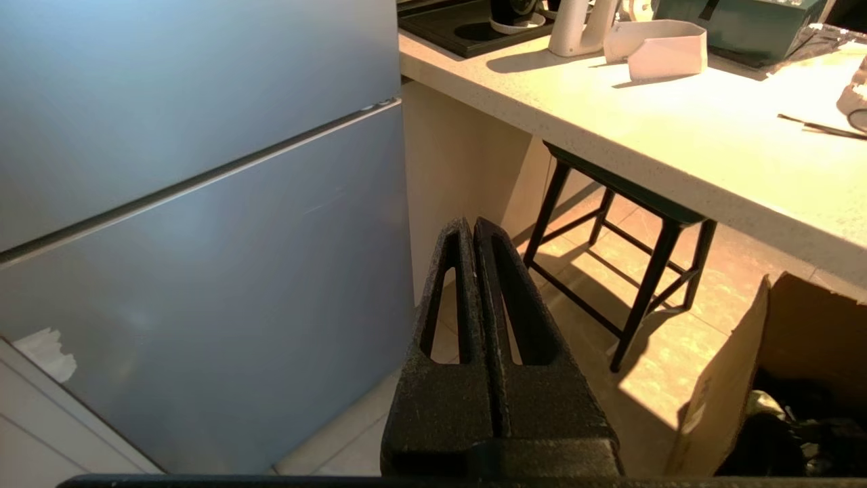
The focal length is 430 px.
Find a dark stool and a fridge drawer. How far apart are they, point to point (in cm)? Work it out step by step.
Dark stool: at (679, 217), depth ≈ 92.5 cm
Fridge drawer: at (227, 303), depth ≈ 71.9 cm
Offset across the image ≈ 88.8 cm
Depth offset = 92.5 − 71.9 = 20.6 cm
Straight-line distance = √(offset across the image² + depth offset²) = √(88.8² + 20.6²) = 91.2 cm
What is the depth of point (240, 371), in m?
0.81
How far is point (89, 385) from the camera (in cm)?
61.3
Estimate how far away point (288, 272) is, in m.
0.79
